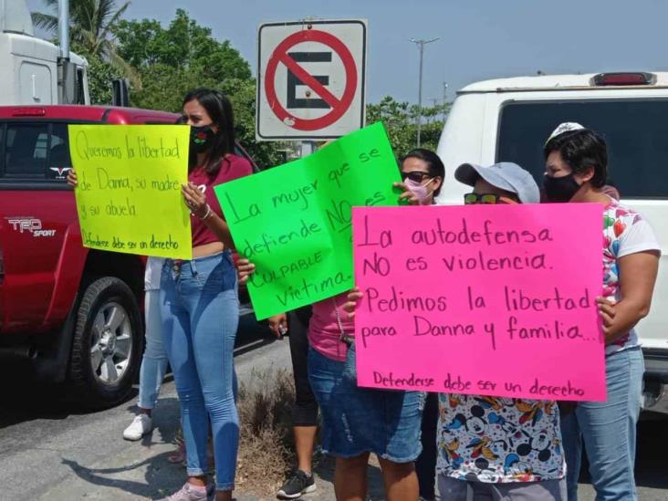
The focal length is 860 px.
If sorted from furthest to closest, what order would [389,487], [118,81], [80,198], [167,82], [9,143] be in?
[167,82], [118,81], [9,143], [80,198], [389,487]

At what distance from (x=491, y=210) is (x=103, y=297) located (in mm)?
3784

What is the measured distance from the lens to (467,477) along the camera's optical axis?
107 inches

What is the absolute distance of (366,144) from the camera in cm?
310

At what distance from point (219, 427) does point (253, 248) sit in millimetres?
1052

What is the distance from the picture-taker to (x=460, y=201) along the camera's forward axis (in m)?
4.62

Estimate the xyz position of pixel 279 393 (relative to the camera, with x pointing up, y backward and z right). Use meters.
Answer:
(-0.85, -5.07, -0.32)

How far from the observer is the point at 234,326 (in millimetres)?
3914

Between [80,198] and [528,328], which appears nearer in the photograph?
[528,328]

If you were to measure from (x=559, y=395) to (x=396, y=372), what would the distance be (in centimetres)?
53

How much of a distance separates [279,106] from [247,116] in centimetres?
2019

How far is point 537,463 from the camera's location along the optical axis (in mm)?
2680

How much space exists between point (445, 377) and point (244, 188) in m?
1.09

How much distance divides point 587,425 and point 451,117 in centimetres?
219

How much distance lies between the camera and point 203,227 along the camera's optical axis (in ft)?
12.4

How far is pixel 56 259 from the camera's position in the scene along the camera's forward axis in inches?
211

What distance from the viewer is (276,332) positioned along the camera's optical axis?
3902 millimetres

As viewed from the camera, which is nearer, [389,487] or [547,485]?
[547,485]

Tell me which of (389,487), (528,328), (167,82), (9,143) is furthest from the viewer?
(167,82)

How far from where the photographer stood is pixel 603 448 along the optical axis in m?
3.14

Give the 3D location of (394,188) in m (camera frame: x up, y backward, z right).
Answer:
(0.22, -3.11, 0.22)

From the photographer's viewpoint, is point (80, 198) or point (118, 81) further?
point (118, 81)

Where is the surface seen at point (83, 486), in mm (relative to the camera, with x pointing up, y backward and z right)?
(-1232, -4477, -1306)
